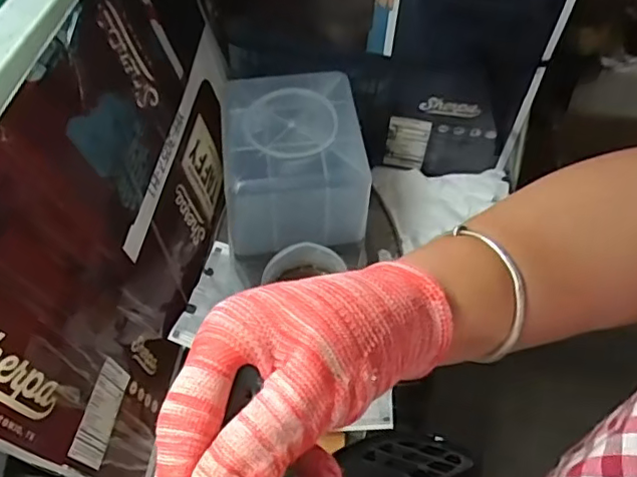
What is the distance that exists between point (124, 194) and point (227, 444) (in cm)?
35.0

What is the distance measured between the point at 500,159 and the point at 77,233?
0.472 meters

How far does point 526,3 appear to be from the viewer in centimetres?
55.2

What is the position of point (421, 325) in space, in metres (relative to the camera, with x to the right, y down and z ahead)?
(0.041, 0.035, 0.241)

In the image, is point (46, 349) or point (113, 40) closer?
point (46, 349)

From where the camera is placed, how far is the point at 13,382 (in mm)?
381

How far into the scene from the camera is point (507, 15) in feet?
1.828

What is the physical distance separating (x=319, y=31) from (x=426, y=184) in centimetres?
22.1

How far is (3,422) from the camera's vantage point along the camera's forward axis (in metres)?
0.374

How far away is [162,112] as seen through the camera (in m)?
0.553

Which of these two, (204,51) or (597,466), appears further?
(204,51)

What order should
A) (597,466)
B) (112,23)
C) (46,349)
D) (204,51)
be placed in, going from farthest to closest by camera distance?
(204,51)
(112,23)
(46,349)
(597,466)

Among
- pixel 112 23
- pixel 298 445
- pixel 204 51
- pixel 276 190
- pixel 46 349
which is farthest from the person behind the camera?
pixel 204 51

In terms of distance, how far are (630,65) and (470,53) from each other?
822mm

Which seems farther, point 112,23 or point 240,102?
point 240,102

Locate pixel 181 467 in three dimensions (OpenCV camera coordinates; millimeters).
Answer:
(-44, 73, 187)

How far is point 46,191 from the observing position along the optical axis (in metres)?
0.406

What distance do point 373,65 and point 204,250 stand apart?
27.7 cm

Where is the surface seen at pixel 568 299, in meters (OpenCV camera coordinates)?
(0.118, 0.029, 0.288)

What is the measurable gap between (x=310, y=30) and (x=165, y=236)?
0.271 m

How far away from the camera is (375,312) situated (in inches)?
8.90

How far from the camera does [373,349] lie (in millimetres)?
219

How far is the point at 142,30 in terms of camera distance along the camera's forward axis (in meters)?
0.524
